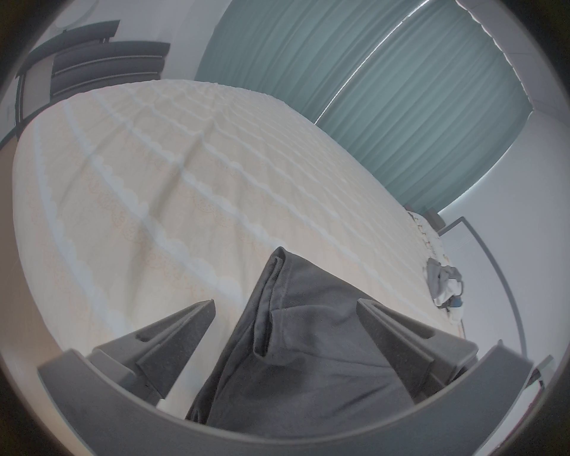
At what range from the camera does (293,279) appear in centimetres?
14.6

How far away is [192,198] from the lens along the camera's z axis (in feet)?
0.508

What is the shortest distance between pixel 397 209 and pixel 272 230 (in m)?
1.045

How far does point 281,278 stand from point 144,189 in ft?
0.551

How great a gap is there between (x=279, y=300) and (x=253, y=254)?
0.057 metres

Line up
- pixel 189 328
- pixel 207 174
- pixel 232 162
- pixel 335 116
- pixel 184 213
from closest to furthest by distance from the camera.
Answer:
pixel 189 328 → pixel 184 213 → pixel 207 174 → pixel 232 162 → pixel 335 116

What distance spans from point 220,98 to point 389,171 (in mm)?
1625

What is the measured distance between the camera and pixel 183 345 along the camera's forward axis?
0.177ft

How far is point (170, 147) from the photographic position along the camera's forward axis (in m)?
0.171

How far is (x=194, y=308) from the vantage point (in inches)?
2.96

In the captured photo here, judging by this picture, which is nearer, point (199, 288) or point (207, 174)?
point (199, 288)

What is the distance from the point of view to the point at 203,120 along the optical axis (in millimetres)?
252

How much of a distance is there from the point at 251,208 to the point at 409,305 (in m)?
0.421

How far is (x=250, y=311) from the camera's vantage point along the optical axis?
4.65 inches

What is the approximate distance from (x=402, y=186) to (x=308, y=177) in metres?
1.643

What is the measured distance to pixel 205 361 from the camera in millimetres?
83

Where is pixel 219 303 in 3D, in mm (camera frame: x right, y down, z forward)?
(-55, 63, 115)

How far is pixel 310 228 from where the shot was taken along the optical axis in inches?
9.38

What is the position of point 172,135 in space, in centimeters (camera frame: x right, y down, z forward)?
(-17.6, -14.6, 18.6)

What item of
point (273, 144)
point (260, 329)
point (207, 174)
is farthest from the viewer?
point (273, 144)

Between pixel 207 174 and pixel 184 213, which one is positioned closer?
pixel 184 213

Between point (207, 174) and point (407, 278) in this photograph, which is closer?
point (207, 174)

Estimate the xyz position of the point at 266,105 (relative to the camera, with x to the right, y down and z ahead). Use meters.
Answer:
(-0.088, -0.601, 0.627)
